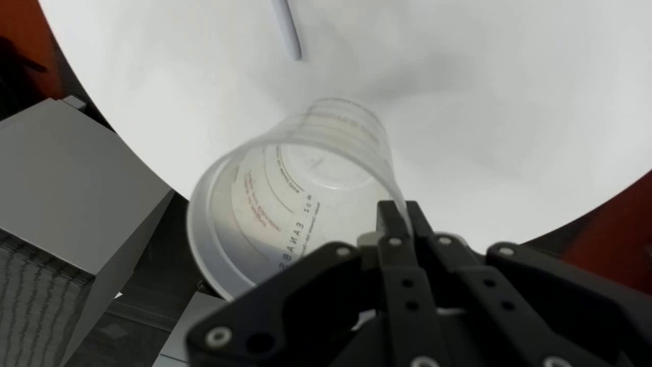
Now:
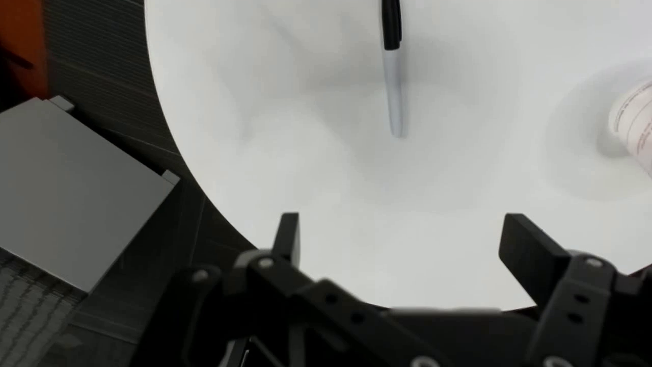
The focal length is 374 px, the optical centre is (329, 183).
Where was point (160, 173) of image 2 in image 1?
hidden
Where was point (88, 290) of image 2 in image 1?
[96, 273]
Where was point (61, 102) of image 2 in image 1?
[73, 101]
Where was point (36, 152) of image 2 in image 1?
[46, 146]
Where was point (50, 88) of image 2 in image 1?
[64, 89]
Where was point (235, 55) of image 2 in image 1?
out of view
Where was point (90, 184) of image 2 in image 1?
[99, 174]
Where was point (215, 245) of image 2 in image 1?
hidden
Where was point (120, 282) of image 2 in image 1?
[149, 274]
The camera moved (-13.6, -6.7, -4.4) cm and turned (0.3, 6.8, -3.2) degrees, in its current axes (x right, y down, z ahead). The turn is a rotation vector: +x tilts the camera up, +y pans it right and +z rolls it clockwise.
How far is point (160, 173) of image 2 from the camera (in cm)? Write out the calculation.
Same point in image 1: hidden, so can't triangulate
Depth ≈ 135.5 cm
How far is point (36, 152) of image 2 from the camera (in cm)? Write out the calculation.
Same point in image 1: (46, 146)
Lens distortion: small
Corrected for the turn = (46, 146) rotated by (-0.3, -6.8, 3.2) degrees = (-28, 125)
Disparity in x = -28 - 36 = -64 px
Pixels from centre = -28 - 329 = -357 px
Depth = (focal length * move right - pixels from centre * move ahead) / disparity = (374 * (-13.6) - (-357) * (-4.4)) / (-64) = (-5086.4 - 1570.8) / (-64) = -6657.2 / (-64) = 104.0 cm
